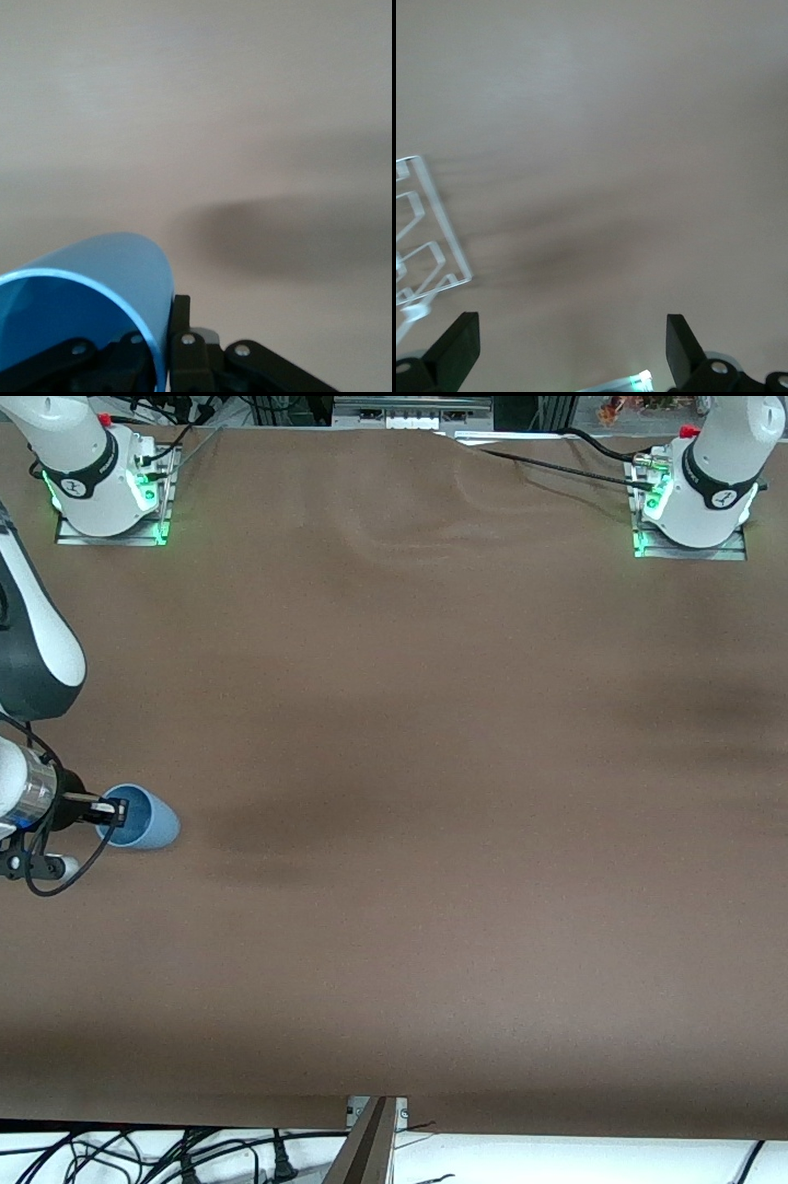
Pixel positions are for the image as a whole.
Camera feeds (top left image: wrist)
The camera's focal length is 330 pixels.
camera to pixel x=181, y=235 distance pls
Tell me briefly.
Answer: About 31.0 cm.
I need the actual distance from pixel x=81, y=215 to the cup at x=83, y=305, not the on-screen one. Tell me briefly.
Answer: Around 15.8 cm.
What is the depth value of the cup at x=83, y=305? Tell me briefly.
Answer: Somewhere near 17.9 cm.
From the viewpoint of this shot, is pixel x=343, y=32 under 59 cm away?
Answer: Yes
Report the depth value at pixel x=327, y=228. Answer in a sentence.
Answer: It's 28.6 cm away.
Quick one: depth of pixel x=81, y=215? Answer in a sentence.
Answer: It's about 32.3 cm away.
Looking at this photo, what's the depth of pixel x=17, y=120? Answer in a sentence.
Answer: Its depth is about 30.8 cm.
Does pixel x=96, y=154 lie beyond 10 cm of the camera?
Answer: Yes
